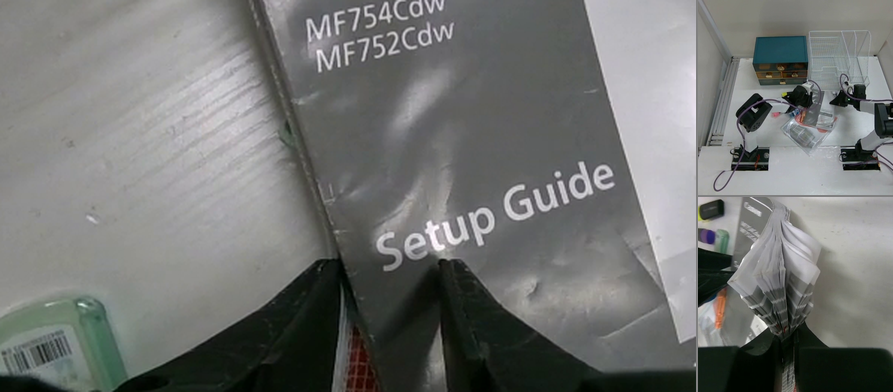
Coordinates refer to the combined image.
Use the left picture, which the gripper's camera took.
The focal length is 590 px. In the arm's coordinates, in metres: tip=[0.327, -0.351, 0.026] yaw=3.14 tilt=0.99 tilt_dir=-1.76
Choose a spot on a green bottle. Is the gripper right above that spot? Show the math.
Green bottle: at (47, 346)
Going straight down, the gripper lands at: (386, 271)
Error right in the image ≈ -0.077 m
Error up in the image ≈ -0.015 m
Image right, in the arm's axes = (cos(yaw), sin(yaw)) = (cos(3.14), sin(3.14)) = (-1.000, 0.002)
Image up, in the arm's axes = (-sin(yaw), cos(yaw)) = (-0.002, -1.000)
Move = error right * image right + error up * image up = -0.077 * (-1.000, 0.002) + (-0.015) * (-0.002, -1.000) = (0.077, 0.015) m
Goal = tip + move = (0.327, -0.351) + (0.077, 0.015) = (0.404, -0.336) m
Length of the move = sqrt(0.077^2 + 0.015^2) = 0.078 m
Lined up (within 0.02 m)? 0.078 >= 0.02, so no
